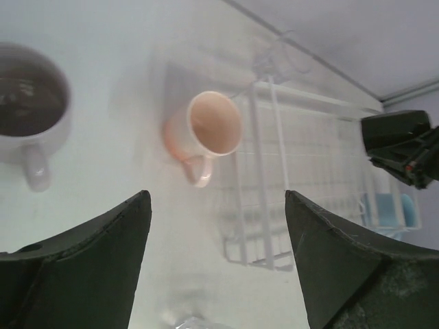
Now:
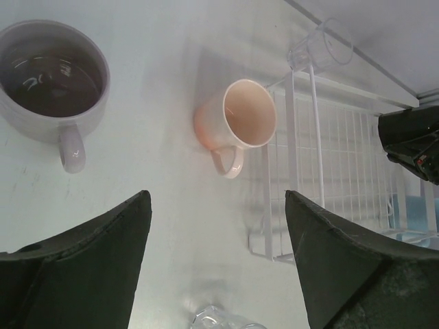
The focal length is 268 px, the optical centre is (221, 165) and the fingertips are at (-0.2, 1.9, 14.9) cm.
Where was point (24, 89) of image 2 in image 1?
out of view
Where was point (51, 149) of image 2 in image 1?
[14, 169]
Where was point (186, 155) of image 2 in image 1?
[157, 167]
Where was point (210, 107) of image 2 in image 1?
[178, 120]
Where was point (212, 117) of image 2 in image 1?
[180, 128]
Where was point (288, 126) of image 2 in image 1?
[254, 134]
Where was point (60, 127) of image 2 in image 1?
[22, 147]
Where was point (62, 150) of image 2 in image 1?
[26, 169]
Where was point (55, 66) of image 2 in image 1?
[17, 87]
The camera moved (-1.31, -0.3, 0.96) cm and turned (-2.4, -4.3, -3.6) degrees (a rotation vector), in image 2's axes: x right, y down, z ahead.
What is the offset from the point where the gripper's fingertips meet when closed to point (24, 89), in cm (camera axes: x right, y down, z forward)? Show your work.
Same point in image 1: out of view, so can't triangulate
Depth ~ 28.0 cm
Right of the camera ~ -20.9 cm
Down from the camera ~ -8.0 cm
Offset = (right, down, depth) - fingertips = (-20.9, -8.0, 28.0) - (-0.2, 1.9, 14.9) = (-20.7, -9.9, 13.1) cm
Between the fingers? no
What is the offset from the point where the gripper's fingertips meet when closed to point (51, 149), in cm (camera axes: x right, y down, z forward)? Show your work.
Same point in image 1: (14, 169)
Lens distortion: small
Without the rotation = (14, 169) rotated by (2.4, 4.3, 3.6) degrees = (45, 146)
Shift in x = 45 - 51 = -6 px, too small to triangulate
Depth ~ 29.3 cm
Right of the camera ~ -18.8 cm
Down from the camera ~ -1.8 cm
Offset = (right, down, depth) - fingertips = (-18.8, -1.8, 29.3) - (-0.2, 1.9, 14.9) = (-18.6, -3.7, 14.4) cm
Between the fingers? no
